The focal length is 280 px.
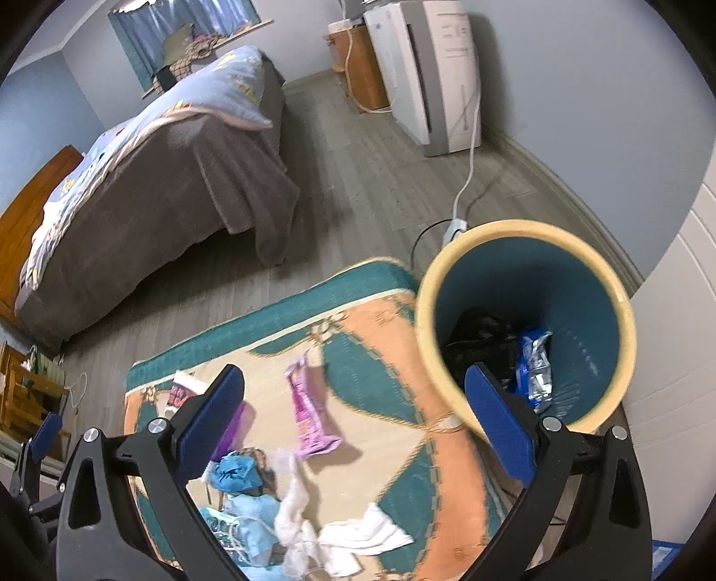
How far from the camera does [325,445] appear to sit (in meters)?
0.226

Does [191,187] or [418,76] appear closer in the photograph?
[191,187]

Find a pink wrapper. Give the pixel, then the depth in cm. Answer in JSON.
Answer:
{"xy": [309, 410], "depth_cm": 25.8}

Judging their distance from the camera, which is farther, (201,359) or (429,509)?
(201,359)

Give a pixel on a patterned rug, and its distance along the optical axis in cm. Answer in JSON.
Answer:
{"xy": [384, 357], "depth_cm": 28.2}

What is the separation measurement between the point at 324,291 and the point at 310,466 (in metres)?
0.208

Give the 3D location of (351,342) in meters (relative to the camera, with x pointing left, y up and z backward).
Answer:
(0.003, -0.055, -0.302)

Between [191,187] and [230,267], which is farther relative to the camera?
[230,267]

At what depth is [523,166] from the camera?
692 mm

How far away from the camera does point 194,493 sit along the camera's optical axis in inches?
9.64

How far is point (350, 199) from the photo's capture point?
0.836 meters

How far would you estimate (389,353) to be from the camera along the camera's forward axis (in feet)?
0.930

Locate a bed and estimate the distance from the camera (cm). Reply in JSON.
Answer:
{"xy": [148, 170], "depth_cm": 51.1}

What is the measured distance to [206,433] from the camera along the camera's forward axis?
0.073 meters

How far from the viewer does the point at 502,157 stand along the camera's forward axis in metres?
0.780

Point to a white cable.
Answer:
(471,161)

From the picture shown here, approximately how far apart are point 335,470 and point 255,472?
88mm

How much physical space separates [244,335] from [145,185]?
570 millimetres

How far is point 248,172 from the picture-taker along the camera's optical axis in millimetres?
620

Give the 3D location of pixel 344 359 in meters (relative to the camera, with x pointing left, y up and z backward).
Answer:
(0.011, -0.073, -0.294)

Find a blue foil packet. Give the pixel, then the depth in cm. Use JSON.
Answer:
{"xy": [534, 366], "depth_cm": 35.7}

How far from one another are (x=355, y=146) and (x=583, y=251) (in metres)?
1.014

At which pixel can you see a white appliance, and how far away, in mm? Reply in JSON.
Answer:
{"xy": [429, 67], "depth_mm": 591}
